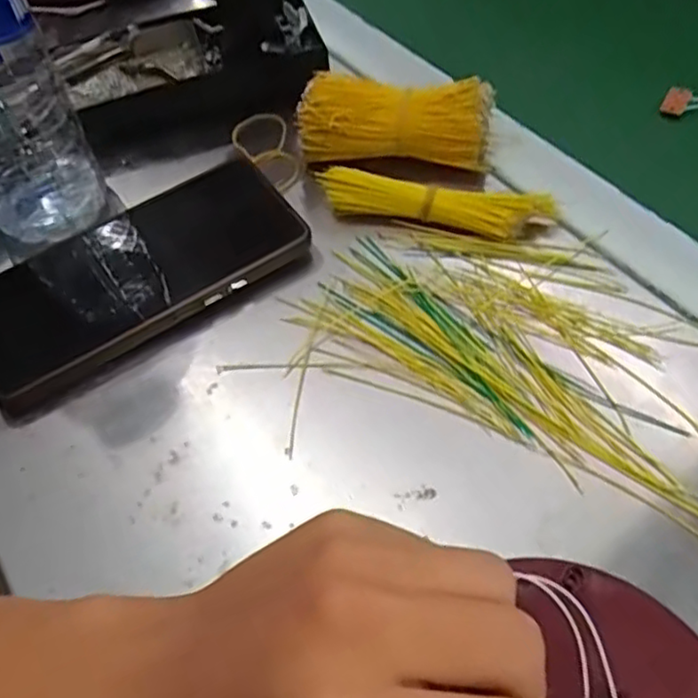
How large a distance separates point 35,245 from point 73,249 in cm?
3.0

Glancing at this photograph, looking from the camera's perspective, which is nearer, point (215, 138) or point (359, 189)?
point (359, 189)

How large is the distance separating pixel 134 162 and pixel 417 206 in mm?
188

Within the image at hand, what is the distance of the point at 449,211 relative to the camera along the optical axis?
338 millimetres

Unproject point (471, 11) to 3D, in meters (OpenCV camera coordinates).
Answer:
(0.147, -0.402, 0.808)

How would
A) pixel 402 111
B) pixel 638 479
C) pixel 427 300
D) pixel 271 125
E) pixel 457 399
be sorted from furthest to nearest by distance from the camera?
1. pixel 271 125
2. pixel 402 111
3. pixel 427 300
4. pixel 457 399
5. pixel 638 479

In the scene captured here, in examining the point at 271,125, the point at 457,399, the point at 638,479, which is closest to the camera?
the point at 638,479

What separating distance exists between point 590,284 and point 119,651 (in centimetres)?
24.7

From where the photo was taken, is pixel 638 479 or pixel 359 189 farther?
pixel 359 189

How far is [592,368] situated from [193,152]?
10.86 inches

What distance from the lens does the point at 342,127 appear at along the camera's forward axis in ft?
1.158

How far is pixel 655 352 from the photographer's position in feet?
0.963

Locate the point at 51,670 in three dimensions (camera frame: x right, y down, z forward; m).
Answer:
(-0.087, 0.094, 0.198)

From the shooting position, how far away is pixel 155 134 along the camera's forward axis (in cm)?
41.0

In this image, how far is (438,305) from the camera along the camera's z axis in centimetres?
31.7

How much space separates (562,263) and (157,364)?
200 millimetres

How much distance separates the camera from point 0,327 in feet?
1.429

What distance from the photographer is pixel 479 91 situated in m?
0.343

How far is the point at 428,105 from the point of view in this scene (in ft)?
1.143

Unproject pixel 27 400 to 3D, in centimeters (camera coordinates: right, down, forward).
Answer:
(-14.3, 2.3, 30.2)

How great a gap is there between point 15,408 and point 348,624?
21.2 centimetres

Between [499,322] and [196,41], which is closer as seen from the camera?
[499,322]

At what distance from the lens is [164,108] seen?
1.315ft
